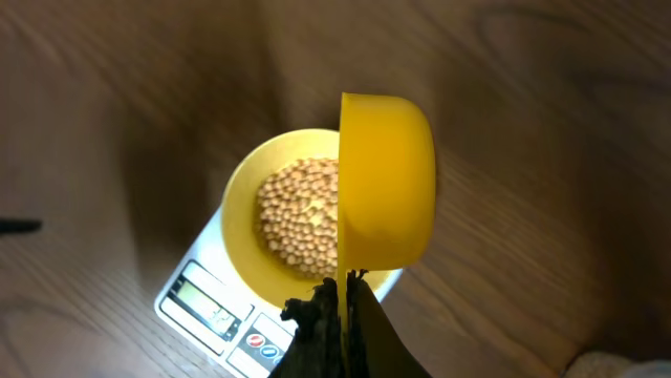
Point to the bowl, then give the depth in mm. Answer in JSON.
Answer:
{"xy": [243, 205], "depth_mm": 236}

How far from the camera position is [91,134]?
1.022ft

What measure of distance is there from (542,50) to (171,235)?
1.212 feet

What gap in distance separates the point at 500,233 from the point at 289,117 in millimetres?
211

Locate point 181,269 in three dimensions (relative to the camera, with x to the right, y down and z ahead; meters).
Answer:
(-0.126, 0.069, 0.284)

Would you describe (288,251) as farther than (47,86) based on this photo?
No

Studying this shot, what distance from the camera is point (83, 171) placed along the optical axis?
12.22 inches

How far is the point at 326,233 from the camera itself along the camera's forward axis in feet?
0.81

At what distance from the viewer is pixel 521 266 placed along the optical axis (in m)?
0.29

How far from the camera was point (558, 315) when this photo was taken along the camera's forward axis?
0.29 meters

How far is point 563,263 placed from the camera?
0.955 feet

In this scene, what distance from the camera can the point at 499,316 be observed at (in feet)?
0.96

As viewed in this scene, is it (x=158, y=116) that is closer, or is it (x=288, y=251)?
(x=288, y=251)

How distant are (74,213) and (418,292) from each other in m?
0.32

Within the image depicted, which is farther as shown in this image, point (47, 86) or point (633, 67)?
point (47, 86)

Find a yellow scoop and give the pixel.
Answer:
(387,189)

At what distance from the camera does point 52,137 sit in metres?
0.31

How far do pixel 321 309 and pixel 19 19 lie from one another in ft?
1.38

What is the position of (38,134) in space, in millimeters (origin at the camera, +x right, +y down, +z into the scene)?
(-274, -49, 313)
